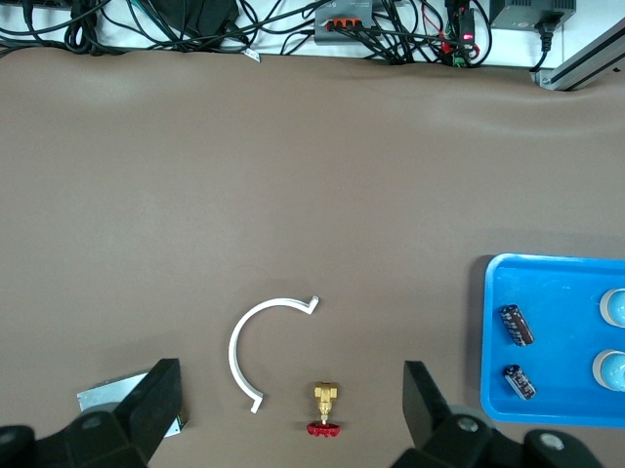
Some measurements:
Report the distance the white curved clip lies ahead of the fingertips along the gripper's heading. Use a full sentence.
Moving straight along its axis, the tool tip reaches the level of the white curved clip after 41.6 centimetres.

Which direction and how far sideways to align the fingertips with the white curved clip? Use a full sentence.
The TCP must translate sideways to align with the white curved clip, by 3.1 centimetres left.

